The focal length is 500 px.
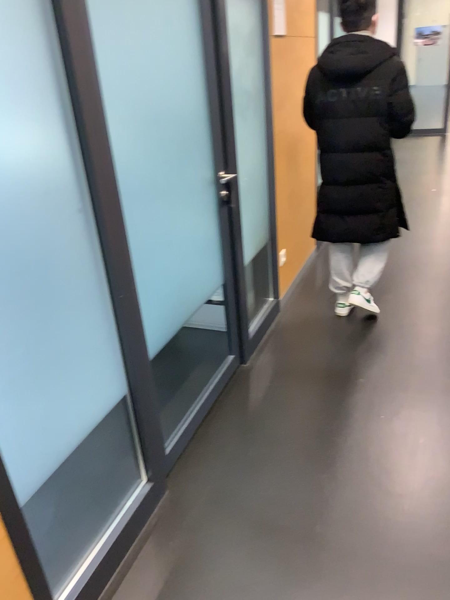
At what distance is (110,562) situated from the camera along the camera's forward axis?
5.26ft

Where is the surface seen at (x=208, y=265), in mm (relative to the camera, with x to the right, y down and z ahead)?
(-68, -127, 2213)

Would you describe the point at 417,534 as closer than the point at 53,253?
No

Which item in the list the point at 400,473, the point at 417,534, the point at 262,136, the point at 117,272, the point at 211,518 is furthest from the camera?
the point at 262,136

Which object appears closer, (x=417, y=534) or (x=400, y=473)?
(x=417, y=534)

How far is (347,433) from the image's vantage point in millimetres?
2117

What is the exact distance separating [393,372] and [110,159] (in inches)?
69.9

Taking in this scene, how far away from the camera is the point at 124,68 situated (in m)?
1.49

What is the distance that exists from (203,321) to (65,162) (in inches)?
73.9

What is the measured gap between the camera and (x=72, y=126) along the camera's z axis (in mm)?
1296

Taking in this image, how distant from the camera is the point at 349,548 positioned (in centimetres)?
162

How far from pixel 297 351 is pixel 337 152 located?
43.1 inches

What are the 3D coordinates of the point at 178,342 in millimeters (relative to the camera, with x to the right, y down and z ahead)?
(-268, 285, 2904)

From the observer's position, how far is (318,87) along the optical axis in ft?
8.44

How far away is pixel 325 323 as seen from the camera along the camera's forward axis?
9.86ft

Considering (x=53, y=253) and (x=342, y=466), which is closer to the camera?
(x=53, y=253)

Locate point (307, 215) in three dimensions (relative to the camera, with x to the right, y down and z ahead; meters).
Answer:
(0.57, -0.53, 3.40)

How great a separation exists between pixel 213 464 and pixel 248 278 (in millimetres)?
1155

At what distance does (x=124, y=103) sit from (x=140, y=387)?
2.95ft

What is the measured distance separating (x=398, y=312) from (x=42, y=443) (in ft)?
7.78

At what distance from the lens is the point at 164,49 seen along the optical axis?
1695 mm

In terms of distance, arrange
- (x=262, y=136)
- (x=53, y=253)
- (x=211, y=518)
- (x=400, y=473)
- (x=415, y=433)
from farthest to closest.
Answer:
(x=262, y=136) > (x=415, y=433) > (x=400, y=473) > (x=211, y=518) > (x=53, y=253)

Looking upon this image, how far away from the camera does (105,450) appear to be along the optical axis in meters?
2.13
